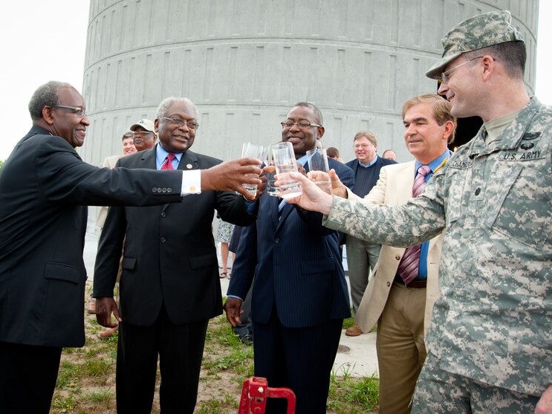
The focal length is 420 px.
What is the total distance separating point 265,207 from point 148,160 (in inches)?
31.3

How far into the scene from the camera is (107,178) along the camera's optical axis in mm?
1932

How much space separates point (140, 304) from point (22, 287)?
607mm

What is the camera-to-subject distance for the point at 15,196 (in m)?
1.93

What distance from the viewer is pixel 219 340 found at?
4.27m

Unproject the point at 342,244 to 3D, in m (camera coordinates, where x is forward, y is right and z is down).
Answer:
(3.48, 0.55, 0.31)

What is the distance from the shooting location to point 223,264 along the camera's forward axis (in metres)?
6.74

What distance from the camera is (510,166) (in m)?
1.34

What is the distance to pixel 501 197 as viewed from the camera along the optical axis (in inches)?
52.1

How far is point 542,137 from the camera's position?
1279 mm

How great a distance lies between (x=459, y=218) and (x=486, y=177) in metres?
0.17

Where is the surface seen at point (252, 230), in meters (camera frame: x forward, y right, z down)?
(2.48, -0.14, 0.14)

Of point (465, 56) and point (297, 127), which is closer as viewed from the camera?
point (465, 56)

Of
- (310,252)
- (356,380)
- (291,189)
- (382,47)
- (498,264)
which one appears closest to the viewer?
(498,264)

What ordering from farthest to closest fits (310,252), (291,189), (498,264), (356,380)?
(356,380), (310,252), (291,189), (498,264)

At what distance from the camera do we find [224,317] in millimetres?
5009

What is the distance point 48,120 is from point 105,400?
204cm

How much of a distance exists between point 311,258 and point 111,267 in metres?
1.20

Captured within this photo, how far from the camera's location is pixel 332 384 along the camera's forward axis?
11.0ft

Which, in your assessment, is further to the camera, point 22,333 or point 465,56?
point 22,333

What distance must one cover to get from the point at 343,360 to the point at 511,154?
303cm

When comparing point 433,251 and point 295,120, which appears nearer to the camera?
point 433,251

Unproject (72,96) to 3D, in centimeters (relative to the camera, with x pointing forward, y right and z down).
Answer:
(212, -103, -56)
